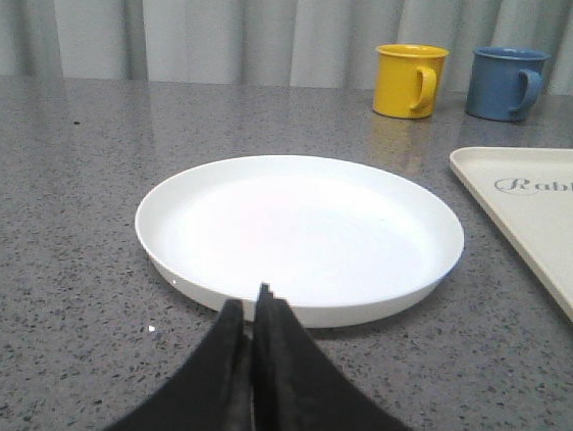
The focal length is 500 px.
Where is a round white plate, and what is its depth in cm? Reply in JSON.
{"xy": [298, 227], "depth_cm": 31.6}
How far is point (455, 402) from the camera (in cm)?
19.0
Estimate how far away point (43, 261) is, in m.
0.274
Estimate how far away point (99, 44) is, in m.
0.675
